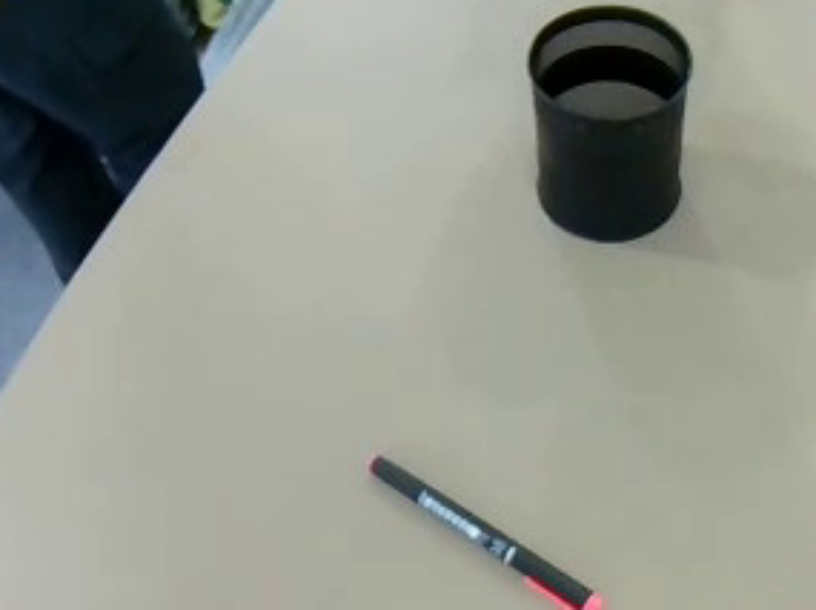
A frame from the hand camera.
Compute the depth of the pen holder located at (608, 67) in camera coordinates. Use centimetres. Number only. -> 52.8
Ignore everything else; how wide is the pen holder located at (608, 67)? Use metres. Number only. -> 0.070
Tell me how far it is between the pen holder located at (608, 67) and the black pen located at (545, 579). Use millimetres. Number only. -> 274
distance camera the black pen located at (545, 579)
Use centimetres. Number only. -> 47.8
